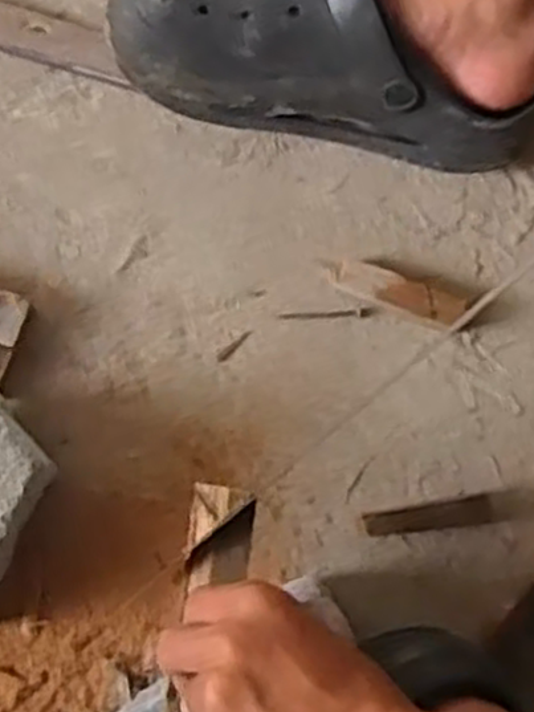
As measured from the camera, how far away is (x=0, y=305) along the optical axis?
1.853 ft

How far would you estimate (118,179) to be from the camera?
60.8cm

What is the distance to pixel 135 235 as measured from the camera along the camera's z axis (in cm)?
60.4

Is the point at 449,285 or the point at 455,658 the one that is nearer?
the point at 455,658

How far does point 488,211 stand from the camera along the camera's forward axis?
0.64 meters

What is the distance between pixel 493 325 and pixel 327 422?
0.12m

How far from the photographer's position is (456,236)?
630 millimetres

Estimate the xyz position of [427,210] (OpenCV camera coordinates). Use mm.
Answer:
(103, -96, 631)

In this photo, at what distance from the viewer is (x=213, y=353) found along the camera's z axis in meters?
0.60

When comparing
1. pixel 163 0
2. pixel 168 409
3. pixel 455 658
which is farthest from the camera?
pixel 168 409

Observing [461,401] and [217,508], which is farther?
[461,401]

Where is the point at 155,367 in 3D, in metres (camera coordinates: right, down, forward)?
(-0.070, 0.007, 0.595)

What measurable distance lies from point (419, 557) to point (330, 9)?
1.077 feet

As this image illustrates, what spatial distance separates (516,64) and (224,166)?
18.5 cm

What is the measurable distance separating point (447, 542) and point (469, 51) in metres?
0.29

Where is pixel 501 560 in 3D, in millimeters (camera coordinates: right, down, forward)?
(137, 120, 605)

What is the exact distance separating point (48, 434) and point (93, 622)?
0.11 meters

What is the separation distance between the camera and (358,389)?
0.61 meters

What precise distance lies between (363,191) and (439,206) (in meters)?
0.05

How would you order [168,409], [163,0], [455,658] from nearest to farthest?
[455,658] < [163,0] < [168,409]

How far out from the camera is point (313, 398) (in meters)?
0.61

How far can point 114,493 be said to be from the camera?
1.904 feet
